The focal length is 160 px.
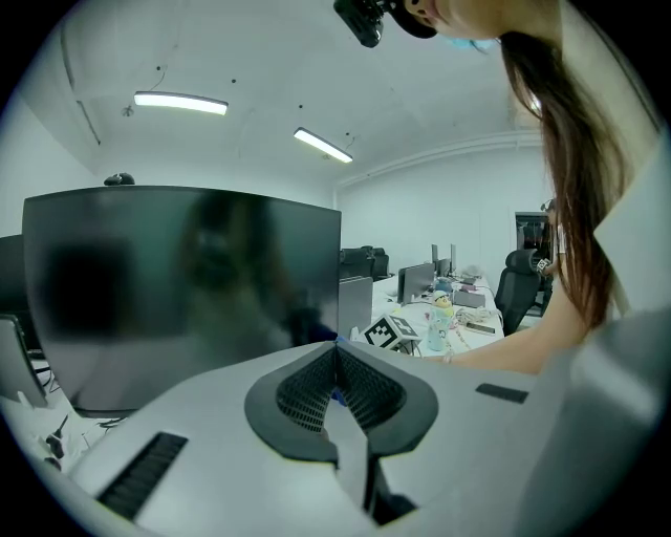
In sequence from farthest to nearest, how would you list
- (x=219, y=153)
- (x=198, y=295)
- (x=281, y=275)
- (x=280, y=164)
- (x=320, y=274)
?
(x=280, y=164), (x=219, y=153), (x=320, y=274), (x=281, y=275), (x=198, y=295)

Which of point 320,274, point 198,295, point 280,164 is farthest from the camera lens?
point 280,164

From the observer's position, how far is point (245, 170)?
8.585 ft

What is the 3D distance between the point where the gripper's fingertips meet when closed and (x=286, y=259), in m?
0.202

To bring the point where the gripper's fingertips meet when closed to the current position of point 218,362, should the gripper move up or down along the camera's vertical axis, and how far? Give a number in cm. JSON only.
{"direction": "down", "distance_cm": 10.7}

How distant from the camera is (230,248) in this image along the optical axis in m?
0.213

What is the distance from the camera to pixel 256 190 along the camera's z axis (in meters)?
2.800

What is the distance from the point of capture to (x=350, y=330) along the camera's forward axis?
1.996ft

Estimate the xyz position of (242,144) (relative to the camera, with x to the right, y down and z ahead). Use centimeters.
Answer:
(-173.1, -230.1, 234.4)

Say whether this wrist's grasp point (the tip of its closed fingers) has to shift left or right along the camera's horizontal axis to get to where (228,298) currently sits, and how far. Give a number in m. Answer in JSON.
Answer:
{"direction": "left", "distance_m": 0.170}

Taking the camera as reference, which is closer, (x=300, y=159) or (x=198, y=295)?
(x=198, y=295)

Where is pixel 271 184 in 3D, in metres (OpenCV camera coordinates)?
(-1.303, -1.682, 2.973)

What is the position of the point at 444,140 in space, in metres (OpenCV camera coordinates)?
(1.997, -2.263, 2.078)

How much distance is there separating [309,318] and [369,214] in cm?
348.3

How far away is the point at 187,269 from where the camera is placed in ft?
0.567

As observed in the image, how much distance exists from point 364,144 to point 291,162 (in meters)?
1.644

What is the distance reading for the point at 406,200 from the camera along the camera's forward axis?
9.382ft

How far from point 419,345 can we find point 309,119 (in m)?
3.314

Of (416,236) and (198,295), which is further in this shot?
(416,236)

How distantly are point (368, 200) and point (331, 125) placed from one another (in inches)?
68.82

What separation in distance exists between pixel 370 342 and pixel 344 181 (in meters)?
4.071

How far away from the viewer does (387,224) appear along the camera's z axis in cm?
319.7

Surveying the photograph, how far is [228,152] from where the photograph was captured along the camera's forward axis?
7.599ft

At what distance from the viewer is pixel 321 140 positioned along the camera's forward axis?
205.1 cm

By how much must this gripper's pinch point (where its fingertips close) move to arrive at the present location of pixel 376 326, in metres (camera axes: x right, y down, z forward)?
(0.074, 0.065, 0.174)

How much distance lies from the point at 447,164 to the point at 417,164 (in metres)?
0.567

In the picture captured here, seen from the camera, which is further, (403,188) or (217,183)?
(403,188)
